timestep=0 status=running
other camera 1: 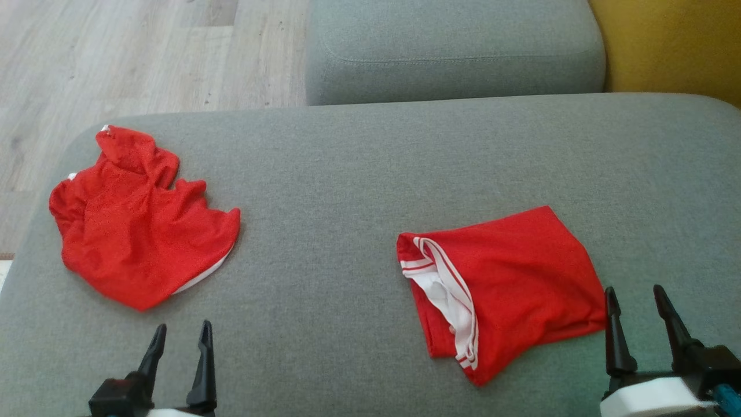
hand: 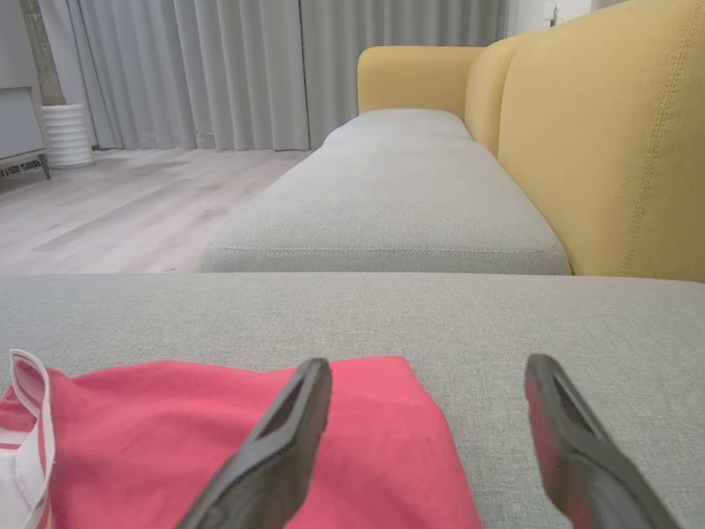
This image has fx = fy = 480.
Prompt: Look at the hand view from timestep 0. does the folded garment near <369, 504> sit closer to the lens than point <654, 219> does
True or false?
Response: true

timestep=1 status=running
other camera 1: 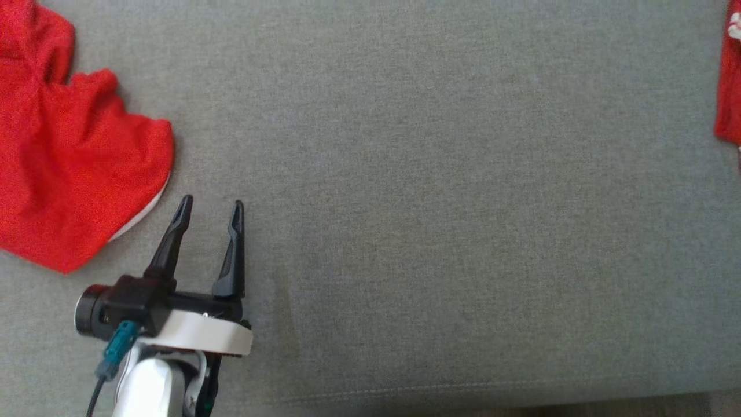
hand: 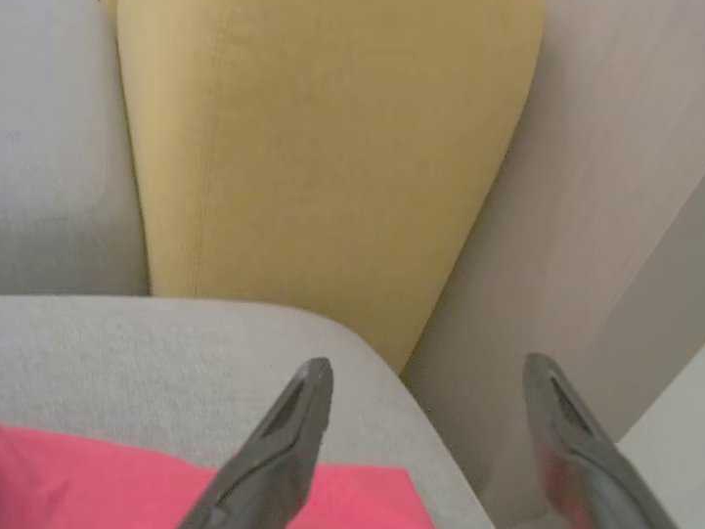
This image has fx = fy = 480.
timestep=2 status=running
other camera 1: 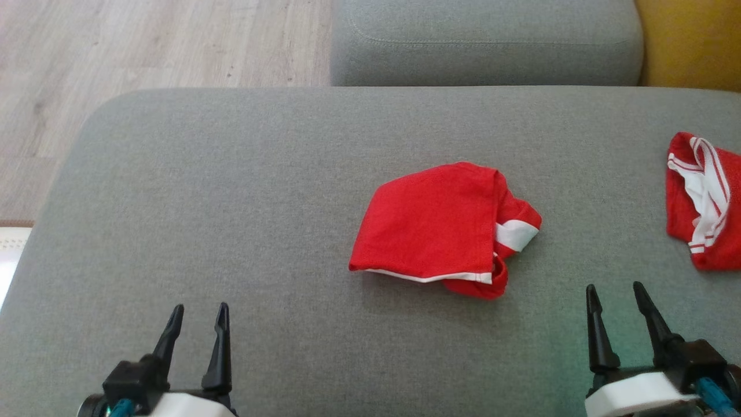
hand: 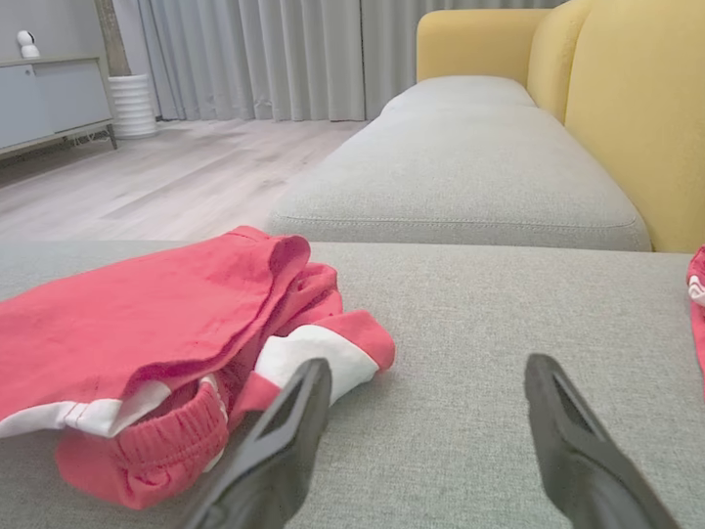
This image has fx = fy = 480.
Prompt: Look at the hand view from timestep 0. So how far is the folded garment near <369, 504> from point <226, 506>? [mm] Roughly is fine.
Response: 137

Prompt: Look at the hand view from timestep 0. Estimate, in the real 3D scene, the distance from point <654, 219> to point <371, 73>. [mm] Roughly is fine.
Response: 2609

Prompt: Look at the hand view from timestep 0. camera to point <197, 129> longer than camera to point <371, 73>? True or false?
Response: true

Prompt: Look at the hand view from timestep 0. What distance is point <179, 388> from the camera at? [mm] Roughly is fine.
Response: 247

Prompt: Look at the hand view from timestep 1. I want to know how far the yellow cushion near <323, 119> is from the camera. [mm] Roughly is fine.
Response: 405

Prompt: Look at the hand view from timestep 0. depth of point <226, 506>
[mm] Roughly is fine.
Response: 70

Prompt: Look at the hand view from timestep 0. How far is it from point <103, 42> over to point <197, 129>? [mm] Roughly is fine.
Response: 822

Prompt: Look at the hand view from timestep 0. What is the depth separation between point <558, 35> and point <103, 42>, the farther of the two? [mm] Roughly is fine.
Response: 2878

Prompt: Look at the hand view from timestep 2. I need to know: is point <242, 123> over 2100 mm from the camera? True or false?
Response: true

